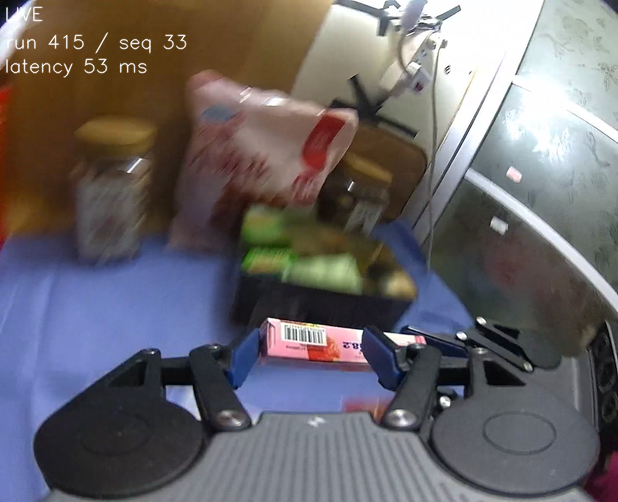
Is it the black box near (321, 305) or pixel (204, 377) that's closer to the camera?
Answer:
pixel (204, 377)
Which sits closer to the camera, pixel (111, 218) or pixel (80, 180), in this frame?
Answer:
pixel (80, 180)
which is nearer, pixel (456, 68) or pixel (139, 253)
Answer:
pixel (139, 253)
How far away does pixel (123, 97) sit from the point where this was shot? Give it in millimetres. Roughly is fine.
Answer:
241
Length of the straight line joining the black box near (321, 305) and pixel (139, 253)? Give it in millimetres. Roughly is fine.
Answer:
235
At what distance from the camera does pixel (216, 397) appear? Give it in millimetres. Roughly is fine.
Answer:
66
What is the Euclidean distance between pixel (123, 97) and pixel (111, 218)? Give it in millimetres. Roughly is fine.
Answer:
150
